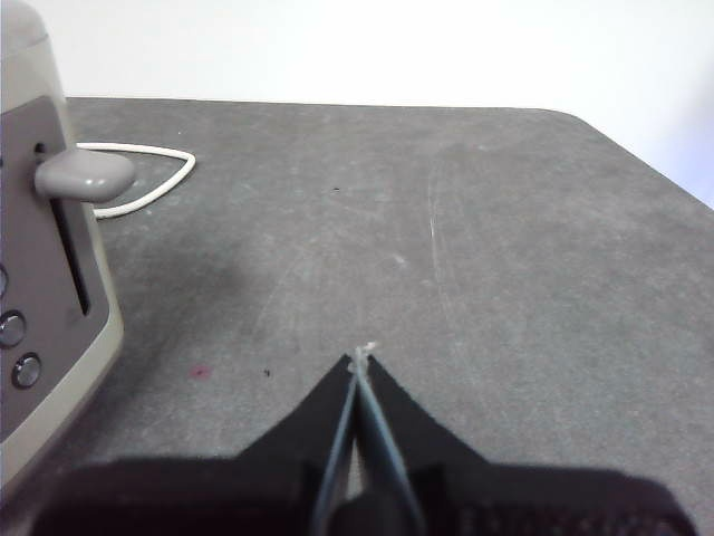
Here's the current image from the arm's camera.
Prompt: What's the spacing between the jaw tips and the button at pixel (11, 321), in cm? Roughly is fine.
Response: About 14 cm straight-line.

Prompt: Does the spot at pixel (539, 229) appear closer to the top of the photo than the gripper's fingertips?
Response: Yep.

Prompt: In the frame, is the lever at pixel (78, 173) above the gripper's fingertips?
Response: Yep.

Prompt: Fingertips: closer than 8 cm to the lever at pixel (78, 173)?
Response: nope

